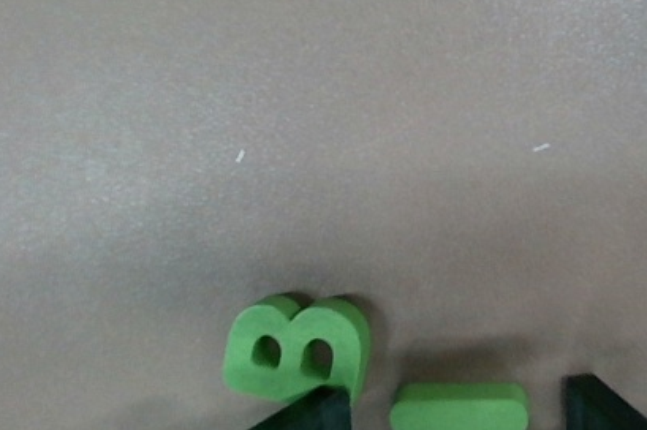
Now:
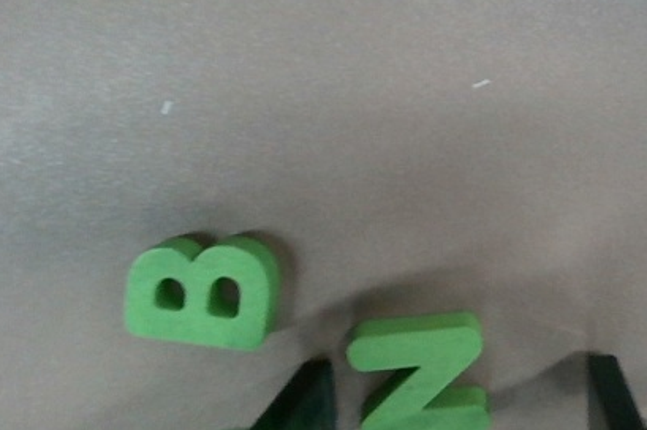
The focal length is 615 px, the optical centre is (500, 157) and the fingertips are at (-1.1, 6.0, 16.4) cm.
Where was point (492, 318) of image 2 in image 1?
[542, 393]
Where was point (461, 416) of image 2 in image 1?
out of view
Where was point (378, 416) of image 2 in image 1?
out of view
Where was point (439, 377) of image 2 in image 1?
out of view
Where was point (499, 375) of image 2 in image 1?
out of view
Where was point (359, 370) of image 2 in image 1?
out of view
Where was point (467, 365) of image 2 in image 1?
out of view
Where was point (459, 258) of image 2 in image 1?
[511, 326]
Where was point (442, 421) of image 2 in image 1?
out of view
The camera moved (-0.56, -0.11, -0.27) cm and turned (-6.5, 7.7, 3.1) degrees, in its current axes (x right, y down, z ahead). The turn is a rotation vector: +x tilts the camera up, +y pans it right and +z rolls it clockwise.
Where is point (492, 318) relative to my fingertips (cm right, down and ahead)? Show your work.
In image 1: (542, 393)
Lens distortion: small
With the camera's turn undone = (542, 393) rotated by (6.5, -7.7, -3.1) degrees = (470, 315)
Parallax in x = 470 - 492 = -22 px
Pixels from centre = 470 - 500 = -30 px
Depth = (focal length * move right - pixels from centre * move ahead) / parallax = (615 * (-0.56) - (-30) * (-0.27)) / (-22) = (-344.4 - 8.1) / (-22) = -352.5 / (-22) = 16.0 cm
Right of the camera = (x - centre x) * depth / focal length = (492 - 500) * 16.0 / 615 = -0.2 cm
Down from the camera = (y - centre y) * depth / focal length = (318 - 157) * 16.0 / 615 = 4.2 cm
From the fingertips = (right, down, depth) - fingertips = (-0.2, 4.2, 16.0) - (-1.1, 6.0, 16.4) = (0.9, -1.8, -0.4) cm
Between the fingers? maybe
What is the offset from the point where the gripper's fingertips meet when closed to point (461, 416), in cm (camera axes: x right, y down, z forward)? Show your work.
In image 1: out of view, so can't triangulate
Depth by eye ≈ 14.8 cm
Right of the camera = (x - centre x) * depth / focal length = (461 - 500) * 14.8 / 615 = -0.9 cm
Down from the camera = (y - centre y) * depth / focal length = (416 - 157) * 14.8 / 615 = 6.2 cm
From the fingertips = (right, down, depth) - fingertips = (-0.9, 6.2, 14.8) - (-1.1, 6.0, 16.4) = (0.2, 0.2, -1.6) cm
Between the fingers? yes
